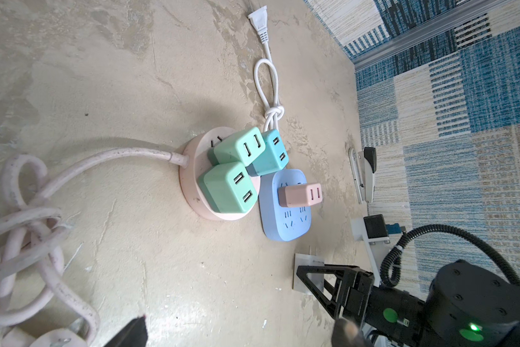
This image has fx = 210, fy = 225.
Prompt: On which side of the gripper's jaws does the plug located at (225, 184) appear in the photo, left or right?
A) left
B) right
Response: A

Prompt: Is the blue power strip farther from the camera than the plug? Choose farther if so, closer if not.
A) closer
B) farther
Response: B

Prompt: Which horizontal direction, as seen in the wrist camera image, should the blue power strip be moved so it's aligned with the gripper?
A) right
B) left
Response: B

